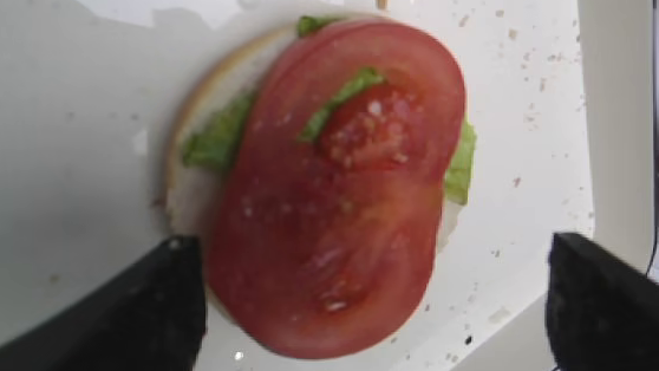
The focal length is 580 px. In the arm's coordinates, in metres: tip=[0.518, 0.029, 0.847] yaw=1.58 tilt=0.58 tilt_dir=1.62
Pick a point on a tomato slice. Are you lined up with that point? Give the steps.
Tomato slice: pixel (343, 187)
Spot straight below the gripper: (317, 225)
Error right in the image: about 0.007 m
Error up in the image: about 0.008 m
Image right, in the arm's axes = (cos(yaw), sin(yaw)) = (cos(1.58), sin(1.58)) = (-0.009, 1.000)
Image up, in the arm's axes = (-sin(yaw), cos(yaw)) = (-1.000, -0.009)
Move = error right * image right + error up * image up = 0.007 * (-0.009, 1.000) + 0.008 * (-1.000, -0.009) = (-0.008, 0.007) m
Goal = tip + move = (0.518, 0.029) + (-0.008, 0.007) = (0.510, 0.036) m
Distance to move = sqrt((-0.008)^2 + 0.007^2) = 0.011 m
Lined up (within 0.02 m)? 0.011 < 0.02, so yes
